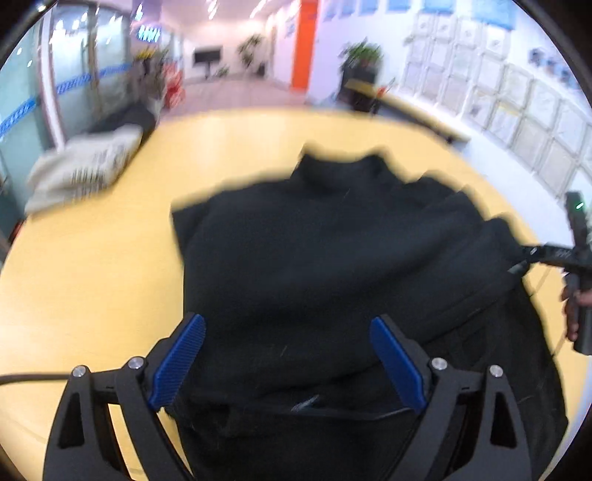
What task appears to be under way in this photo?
Folding or arranging a garment

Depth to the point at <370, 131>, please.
55.3 cm

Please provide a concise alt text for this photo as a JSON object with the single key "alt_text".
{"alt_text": "Two gripper jaws with blue pads above a black garment on a yellow table in a bright indoor space"}

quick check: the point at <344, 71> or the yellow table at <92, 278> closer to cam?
The yellow table at <92, 278>

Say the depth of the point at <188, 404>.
11.8 cm

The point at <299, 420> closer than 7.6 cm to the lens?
No

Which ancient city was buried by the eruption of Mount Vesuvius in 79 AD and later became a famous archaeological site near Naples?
The city was Pompeii.

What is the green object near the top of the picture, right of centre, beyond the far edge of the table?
A potted plant

